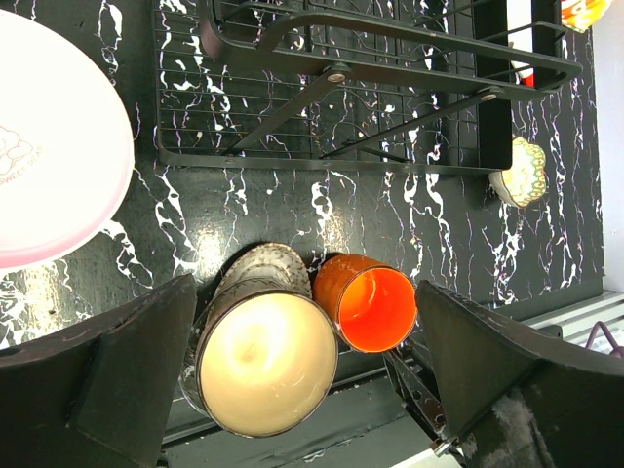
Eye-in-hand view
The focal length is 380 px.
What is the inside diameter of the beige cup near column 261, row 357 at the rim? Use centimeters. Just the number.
12.0
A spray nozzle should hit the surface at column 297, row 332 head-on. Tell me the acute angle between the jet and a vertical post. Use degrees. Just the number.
56
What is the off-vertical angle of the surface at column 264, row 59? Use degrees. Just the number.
4
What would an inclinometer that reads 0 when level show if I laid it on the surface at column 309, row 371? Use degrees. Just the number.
58
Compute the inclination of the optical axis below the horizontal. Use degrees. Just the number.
65
